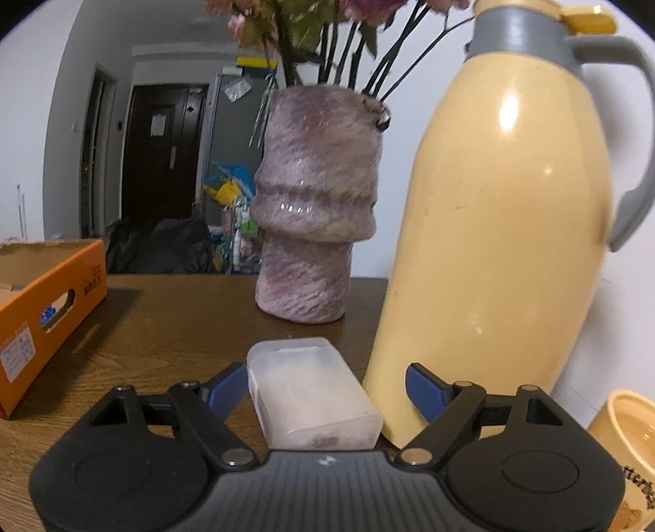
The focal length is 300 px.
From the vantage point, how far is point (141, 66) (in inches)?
109.44

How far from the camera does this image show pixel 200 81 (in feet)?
10.689

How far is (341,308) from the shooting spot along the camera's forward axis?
1.123 ft

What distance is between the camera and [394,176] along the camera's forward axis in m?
0.631

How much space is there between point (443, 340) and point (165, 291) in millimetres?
330

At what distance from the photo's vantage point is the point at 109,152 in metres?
2.874

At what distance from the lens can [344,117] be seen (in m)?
0.237

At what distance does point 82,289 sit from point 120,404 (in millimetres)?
254

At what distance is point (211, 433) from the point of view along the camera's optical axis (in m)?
0.063

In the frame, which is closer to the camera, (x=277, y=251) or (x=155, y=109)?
(x=277, y=251)

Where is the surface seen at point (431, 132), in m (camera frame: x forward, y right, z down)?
(0.149, 0.059, -0.093)

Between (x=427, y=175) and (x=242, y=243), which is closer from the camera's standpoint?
(x=427, y=175)

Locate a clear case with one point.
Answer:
(311, 399)

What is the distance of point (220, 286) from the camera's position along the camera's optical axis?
385 mm

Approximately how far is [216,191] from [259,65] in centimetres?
137.0

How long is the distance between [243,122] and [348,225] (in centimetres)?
269.5

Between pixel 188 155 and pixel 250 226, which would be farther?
pixel 188 155

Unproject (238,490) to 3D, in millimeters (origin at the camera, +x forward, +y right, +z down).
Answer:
(45, -16, 35)
